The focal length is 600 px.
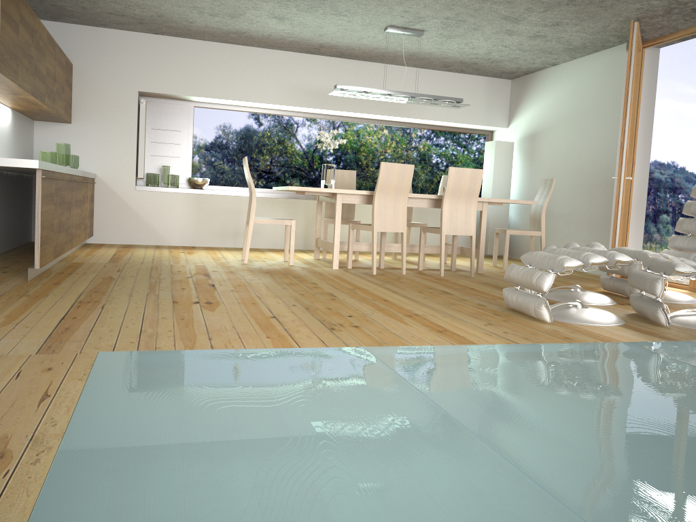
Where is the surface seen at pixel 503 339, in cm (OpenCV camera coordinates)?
(78, 49, 303)

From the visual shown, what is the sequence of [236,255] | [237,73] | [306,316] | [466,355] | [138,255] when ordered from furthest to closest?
[237,73]
[236,255]
[138,255]
[306,316]
[466,355]

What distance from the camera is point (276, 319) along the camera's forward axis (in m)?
3.23

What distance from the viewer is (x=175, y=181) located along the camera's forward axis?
24.1 ft

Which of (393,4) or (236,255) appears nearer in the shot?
(393,4)

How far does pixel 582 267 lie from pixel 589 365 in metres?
1.03

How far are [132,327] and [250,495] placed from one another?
5.67ft

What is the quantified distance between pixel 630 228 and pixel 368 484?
593 centimetres

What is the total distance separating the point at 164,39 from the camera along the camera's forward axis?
7.01 meters

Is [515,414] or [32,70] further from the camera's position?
[32,70]

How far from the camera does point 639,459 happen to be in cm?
163

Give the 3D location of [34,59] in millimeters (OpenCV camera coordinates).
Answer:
(-2515, -1471, 4830)

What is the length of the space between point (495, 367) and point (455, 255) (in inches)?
145

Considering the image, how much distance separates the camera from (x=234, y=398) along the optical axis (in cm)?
193

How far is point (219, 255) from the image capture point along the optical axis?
253 inches

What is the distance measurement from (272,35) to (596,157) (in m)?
3.84

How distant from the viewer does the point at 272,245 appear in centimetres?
757

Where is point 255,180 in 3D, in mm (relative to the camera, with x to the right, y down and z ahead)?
(-1212, -816, 7873)

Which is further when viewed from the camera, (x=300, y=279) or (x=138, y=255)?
(x=138, y=255)

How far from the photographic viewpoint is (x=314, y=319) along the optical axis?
3264 mm

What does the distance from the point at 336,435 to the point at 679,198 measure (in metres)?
20.6

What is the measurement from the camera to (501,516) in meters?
1.28

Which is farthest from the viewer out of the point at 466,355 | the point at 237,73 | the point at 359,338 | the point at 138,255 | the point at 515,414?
the point at 237,73
